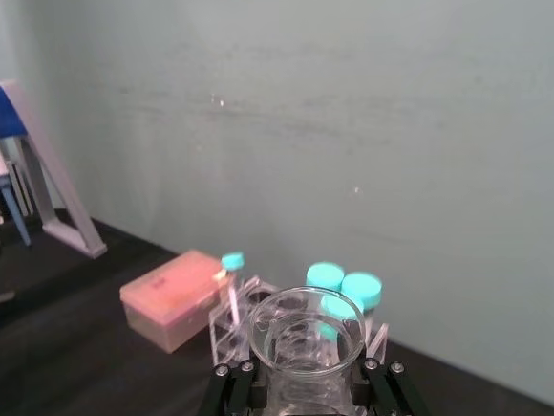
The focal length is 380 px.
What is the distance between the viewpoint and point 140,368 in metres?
0.403

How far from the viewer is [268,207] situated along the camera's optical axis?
2.790 ft

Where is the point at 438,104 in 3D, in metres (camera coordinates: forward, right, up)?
(0.576, 0.250, 0.160)

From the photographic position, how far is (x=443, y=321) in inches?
27.81

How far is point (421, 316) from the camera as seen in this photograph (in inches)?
28.72

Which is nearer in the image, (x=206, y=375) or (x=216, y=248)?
(x=206, y=375)

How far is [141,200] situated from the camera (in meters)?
1.133

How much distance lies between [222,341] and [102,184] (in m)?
1.012

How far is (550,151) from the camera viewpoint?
51.7 centimetres

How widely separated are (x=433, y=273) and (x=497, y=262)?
0.357 feet

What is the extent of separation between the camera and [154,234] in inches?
45.88

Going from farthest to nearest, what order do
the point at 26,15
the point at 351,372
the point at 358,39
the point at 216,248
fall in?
the point at 26,15, the point at 216,248, the point at 358,39, the point at 351,372

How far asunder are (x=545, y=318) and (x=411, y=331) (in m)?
0.235

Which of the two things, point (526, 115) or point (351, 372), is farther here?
point (526, 115)

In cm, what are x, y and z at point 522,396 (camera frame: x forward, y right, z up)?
(35.9, 23.6, -18.0)

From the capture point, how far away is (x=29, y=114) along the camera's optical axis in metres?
0.528

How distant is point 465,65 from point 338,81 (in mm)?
202

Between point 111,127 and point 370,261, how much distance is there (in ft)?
2.688

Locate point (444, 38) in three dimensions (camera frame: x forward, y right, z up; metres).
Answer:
(0.538, 0.244, 0.246)

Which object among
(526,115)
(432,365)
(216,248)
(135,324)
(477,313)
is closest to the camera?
(432,365)

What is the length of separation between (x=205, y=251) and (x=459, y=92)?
739 mm

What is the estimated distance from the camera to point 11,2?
1.139m

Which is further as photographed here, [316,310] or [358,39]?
[358,39]
